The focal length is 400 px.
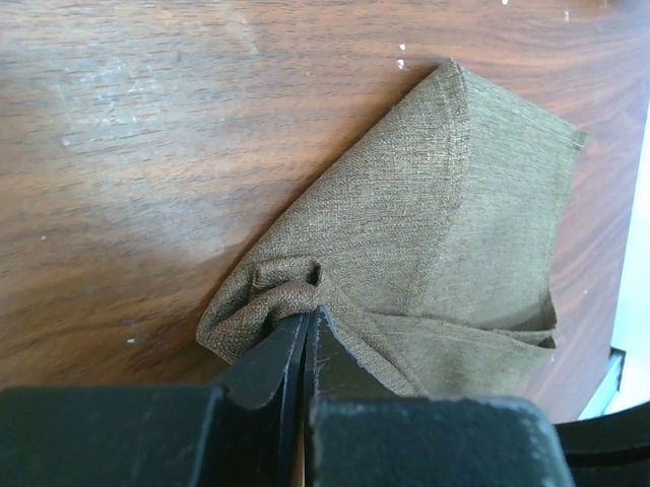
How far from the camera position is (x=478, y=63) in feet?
0.67

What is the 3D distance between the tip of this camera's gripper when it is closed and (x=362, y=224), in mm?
42

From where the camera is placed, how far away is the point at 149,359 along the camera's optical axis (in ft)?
0.40

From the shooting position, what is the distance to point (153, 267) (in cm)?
11.7

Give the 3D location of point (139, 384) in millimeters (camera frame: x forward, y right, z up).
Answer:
(121, -59, -42)

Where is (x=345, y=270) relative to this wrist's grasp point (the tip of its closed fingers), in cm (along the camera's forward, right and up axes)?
(1.7, 1.4, 1.5)

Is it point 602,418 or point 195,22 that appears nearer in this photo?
point 195,22

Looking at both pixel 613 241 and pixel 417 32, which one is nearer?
pixel 417 32

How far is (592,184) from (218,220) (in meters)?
0.37

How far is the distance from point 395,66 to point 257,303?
0.372 feet

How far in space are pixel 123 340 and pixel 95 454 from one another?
0.315 feet

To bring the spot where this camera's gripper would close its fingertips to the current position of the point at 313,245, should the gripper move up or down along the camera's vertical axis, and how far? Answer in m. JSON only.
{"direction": "up", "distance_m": 0.025}

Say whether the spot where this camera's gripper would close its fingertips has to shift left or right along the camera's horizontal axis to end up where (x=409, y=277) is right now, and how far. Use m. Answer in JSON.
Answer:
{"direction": "right", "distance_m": 0.047}

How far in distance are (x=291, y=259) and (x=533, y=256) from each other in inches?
8.52

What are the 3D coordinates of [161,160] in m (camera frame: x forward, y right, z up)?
(0.112, -0.048, 0.025)

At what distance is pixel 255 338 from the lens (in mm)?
129

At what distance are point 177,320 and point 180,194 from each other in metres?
0.04

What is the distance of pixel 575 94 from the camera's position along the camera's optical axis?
29.8 cm

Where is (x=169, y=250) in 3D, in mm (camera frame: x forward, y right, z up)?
(119, -49, -1)

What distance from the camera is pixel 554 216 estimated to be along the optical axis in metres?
0.30

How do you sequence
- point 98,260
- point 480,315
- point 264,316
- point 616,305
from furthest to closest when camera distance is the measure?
point 616,305 > point 480,315 > point 264,316 > point 98,260

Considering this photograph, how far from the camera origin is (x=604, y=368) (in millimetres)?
580

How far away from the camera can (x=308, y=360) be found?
90 mm

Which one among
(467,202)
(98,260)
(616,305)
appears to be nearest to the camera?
(98,260)

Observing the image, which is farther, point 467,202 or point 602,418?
point 467,202

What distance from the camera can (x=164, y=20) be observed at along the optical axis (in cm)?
10.5

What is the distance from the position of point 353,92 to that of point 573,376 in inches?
18.70
